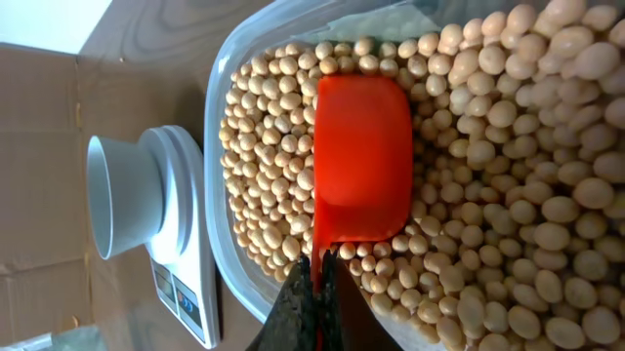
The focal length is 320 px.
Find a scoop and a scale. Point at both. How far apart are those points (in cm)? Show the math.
Scoop: pixel (363, 125), depth ≈ 9.5 cm
Scale: pixel (177, 245), depth ≈ 29.9 cm
Gap in the image plane ≈ 16.3 cm
Depth gap = 29.9 - 9.5 = 20.4 cm
Straight-line distance = √(gap in the image plane² + depth gap²) = √(16.3² + 20.4²) = 26.1 cm
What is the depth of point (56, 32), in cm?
73.2
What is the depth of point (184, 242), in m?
0.299
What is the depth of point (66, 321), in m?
0.943
